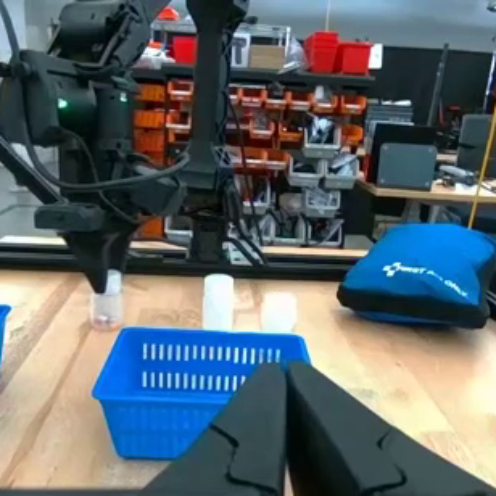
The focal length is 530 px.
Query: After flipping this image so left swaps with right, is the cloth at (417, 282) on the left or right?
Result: left
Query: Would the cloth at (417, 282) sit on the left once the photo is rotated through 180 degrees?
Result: yes
